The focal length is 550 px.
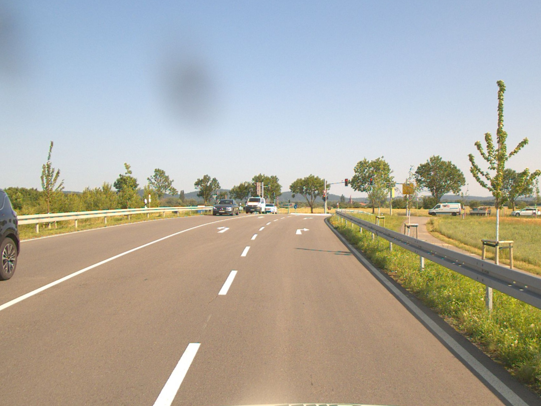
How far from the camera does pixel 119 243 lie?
18.2 metres

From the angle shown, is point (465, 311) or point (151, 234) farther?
point (151, 234)

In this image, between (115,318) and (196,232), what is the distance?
56.5 ft

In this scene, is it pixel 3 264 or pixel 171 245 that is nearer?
pixel 3 264

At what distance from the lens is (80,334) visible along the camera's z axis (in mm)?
6097

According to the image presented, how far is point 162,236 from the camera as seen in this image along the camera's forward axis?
70.6 feet

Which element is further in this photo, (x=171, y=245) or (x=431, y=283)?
(x=171, y=245)

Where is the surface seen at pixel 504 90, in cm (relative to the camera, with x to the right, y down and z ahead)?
(633, -289, 1467)

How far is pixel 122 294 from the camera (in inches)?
344

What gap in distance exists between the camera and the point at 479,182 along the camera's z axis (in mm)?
14839

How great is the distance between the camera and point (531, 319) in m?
6.32

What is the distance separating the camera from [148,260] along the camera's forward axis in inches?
533

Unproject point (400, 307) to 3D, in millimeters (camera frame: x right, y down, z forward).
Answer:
(1904, 1459, 8038)

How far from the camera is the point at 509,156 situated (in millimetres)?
14404

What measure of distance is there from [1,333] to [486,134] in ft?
39.3

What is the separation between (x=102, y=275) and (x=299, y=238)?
11823mm

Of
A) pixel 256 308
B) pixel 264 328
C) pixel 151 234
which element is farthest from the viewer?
pixel 151 234

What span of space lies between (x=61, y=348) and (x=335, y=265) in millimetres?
8224

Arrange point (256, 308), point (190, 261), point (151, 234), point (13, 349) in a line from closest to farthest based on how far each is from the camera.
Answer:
point (13, 349)
point (256, 308)
point (190, 261)
point (151, 234)

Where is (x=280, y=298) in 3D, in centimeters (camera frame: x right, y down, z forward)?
(16, 143, 864)

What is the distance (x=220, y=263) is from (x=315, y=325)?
6786mm

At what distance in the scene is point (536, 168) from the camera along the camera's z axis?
14.0 m

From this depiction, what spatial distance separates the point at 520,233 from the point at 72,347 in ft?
164
